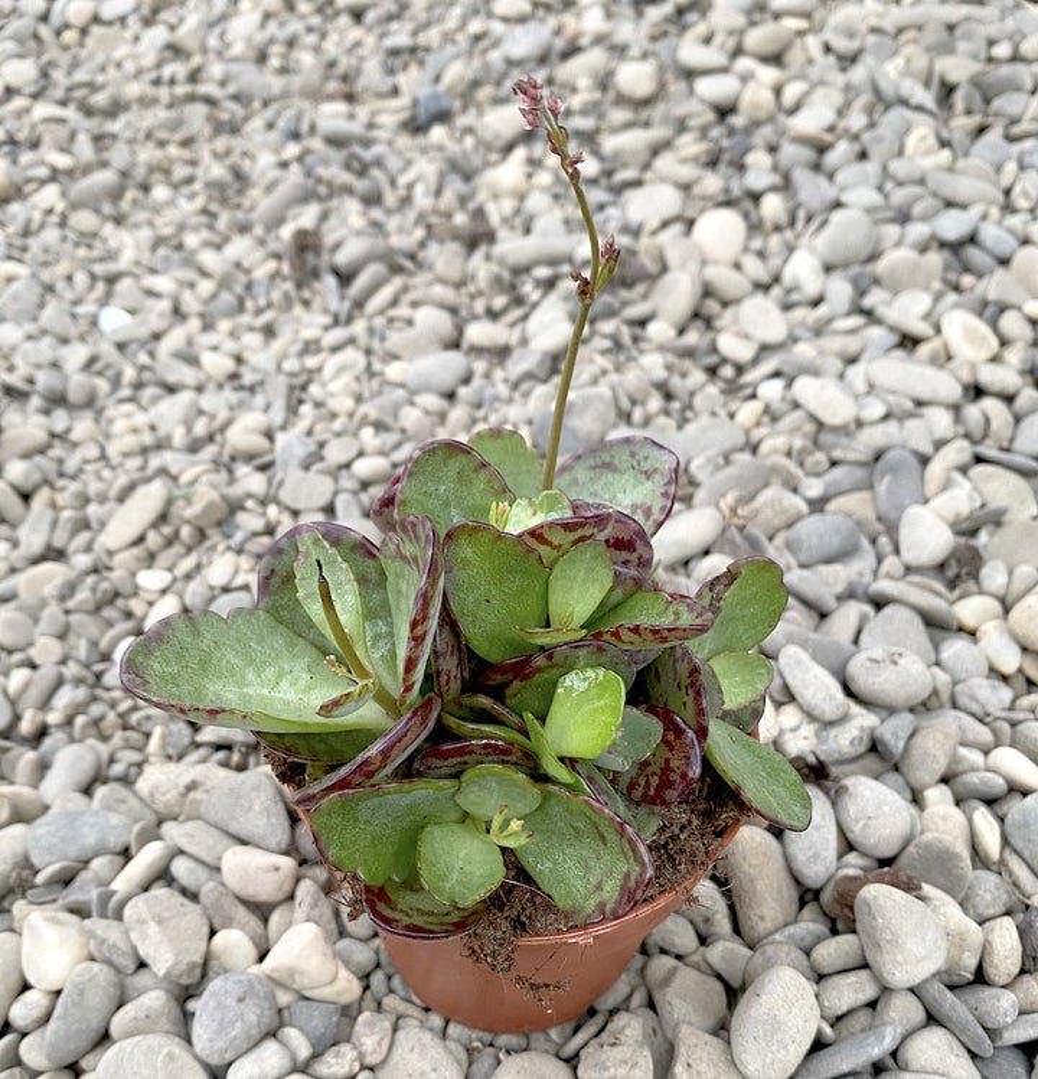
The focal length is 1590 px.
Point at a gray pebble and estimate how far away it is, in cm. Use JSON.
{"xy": [232, 1016], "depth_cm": 38.5}
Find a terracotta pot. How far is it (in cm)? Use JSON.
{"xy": [538, 968], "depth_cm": 35.2}
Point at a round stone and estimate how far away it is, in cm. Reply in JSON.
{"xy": [898, 936], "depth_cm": 38.5}
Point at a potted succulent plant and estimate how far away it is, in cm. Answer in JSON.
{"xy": [503, 698], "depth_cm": 33.9}
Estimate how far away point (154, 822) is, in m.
0.438
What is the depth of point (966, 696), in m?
0.451
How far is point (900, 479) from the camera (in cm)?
51.0
